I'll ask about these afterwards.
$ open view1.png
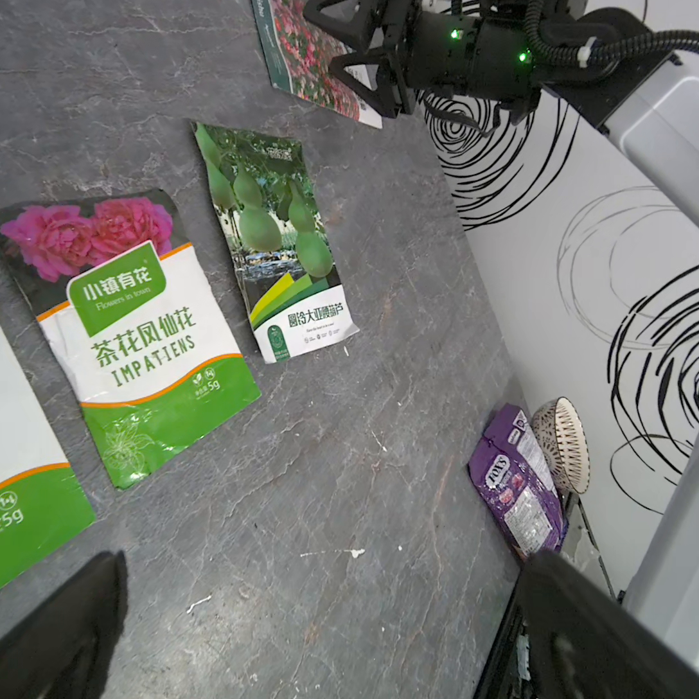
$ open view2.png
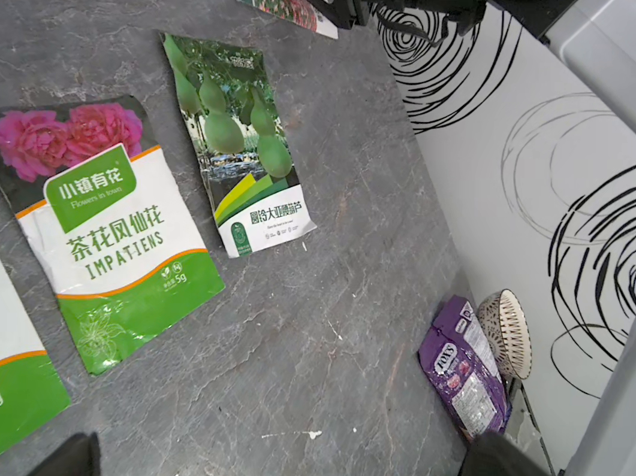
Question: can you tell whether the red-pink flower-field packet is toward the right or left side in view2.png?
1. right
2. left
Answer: 2.

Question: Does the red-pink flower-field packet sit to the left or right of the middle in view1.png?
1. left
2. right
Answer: 1.

